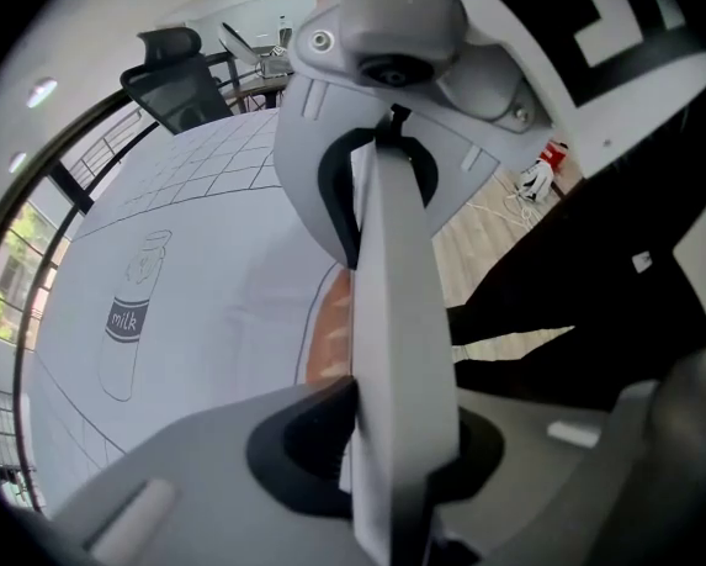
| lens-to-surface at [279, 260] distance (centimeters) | 14.7 |
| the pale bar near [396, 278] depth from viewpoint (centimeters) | 5.1 |
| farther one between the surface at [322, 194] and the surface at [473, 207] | surface at [473, 207] |
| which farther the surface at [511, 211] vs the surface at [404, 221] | surface at [511, 211] |
